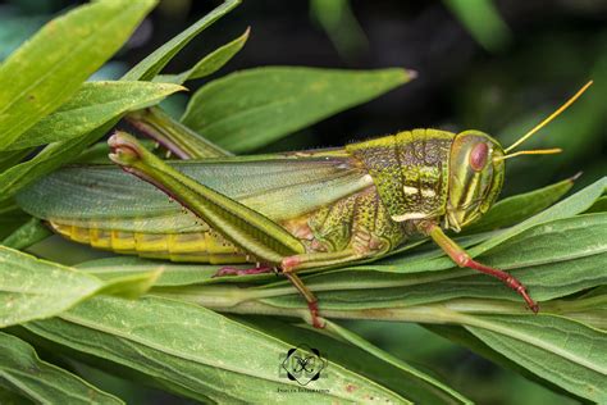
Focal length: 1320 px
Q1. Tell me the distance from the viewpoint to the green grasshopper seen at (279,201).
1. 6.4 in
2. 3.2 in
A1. 1

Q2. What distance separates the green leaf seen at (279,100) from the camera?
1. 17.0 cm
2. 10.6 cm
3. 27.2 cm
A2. 1

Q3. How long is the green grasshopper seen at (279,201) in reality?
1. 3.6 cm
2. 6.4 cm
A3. 2

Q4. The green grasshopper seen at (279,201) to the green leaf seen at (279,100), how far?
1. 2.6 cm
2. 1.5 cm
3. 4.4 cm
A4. 2

